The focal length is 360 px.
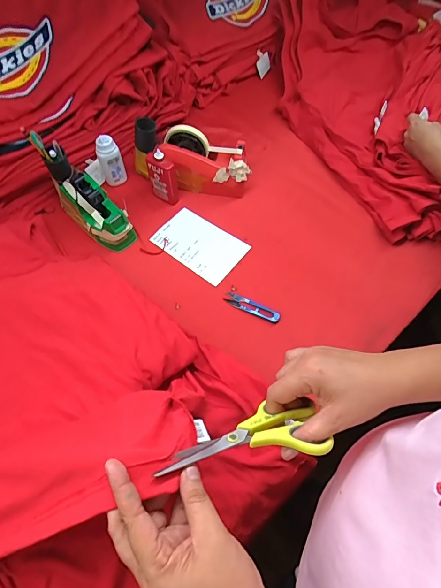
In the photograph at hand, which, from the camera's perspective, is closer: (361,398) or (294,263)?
(361,398)

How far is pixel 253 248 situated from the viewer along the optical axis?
0.698m

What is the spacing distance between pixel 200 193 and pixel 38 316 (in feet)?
1.296

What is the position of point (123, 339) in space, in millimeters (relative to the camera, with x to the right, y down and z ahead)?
(-137, 65, 516)

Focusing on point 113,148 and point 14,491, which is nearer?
point 14,491

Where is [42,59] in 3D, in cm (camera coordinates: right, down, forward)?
(-32.7, -43.3, 67.4)

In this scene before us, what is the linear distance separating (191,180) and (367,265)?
389 mm

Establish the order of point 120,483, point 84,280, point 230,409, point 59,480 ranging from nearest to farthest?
point 120,483
point 59,480
point 230,409
point 84,280

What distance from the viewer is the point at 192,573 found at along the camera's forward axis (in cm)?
26.5

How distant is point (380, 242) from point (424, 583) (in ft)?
1.948

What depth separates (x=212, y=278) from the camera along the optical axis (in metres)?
0.664

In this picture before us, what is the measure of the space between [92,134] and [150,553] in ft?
2.377

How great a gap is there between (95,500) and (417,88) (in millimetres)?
999

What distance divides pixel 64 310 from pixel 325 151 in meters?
0.630

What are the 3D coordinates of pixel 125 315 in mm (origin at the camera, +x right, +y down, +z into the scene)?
(-140, 32, 539)

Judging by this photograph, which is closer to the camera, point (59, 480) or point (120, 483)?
point (120, 483)

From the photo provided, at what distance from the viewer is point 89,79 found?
0.691 meters

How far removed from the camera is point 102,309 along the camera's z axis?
1.780 ft

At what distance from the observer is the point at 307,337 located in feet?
1.971

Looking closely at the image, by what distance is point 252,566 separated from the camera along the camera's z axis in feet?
0.955

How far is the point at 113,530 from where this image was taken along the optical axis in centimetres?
29.4

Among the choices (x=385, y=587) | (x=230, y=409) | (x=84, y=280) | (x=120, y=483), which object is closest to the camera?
(x=385, y=587)

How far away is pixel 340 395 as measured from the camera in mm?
349
